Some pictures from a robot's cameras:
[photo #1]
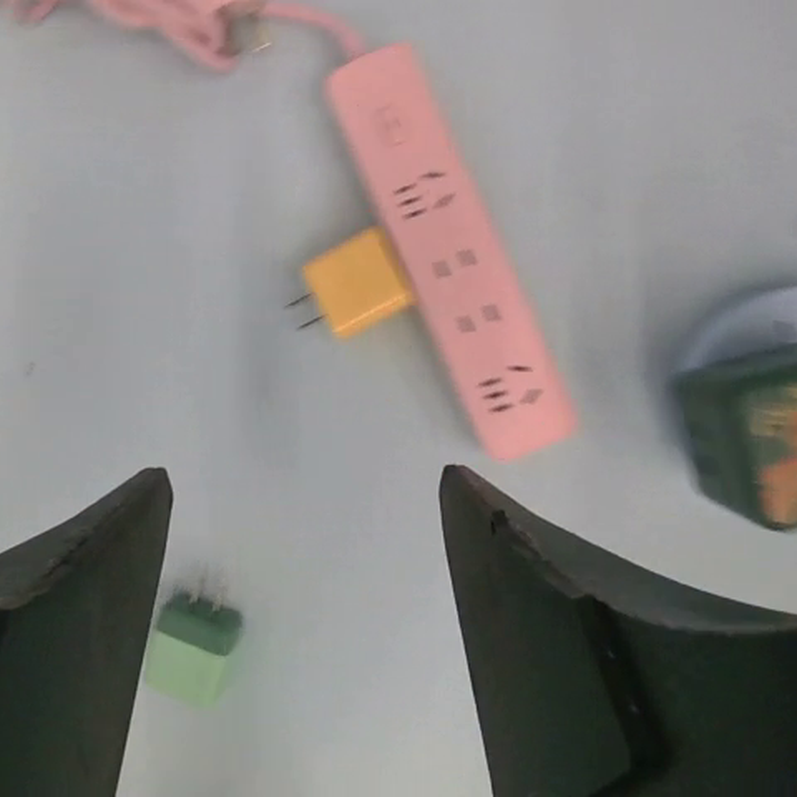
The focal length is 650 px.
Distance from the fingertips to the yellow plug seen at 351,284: 7in.
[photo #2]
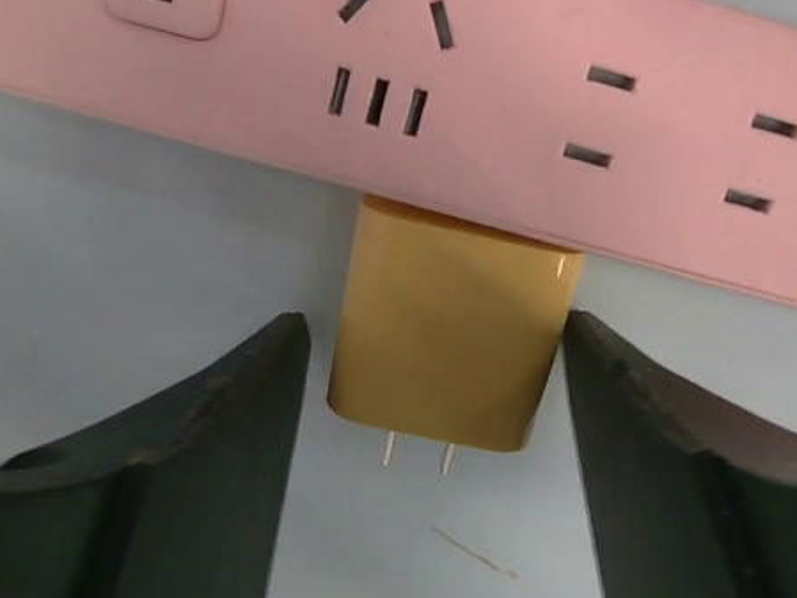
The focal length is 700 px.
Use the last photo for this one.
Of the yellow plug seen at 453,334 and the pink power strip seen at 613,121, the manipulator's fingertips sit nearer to the yellow plug.
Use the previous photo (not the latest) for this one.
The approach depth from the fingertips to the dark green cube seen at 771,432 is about 2in.
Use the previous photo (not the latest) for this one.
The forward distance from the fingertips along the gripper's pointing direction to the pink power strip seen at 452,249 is 6in.
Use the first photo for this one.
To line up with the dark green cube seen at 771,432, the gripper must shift right.
